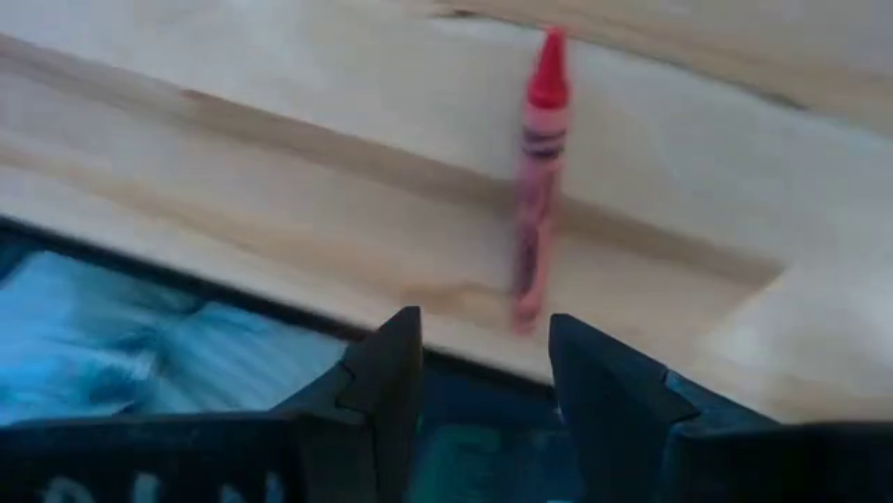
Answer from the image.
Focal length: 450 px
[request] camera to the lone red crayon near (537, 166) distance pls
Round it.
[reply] Close to 10 cm.
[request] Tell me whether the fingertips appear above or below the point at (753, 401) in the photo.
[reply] The fingertips appear above the point at (753, 401) in the photo.
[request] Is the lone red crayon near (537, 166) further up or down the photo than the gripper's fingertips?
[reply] In the photo, the lone red crayon near (537, 166) appears further up.
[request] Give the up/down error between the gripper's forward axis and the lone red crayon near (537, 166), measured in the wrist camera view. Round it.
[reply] Around 4 cm up, I think.
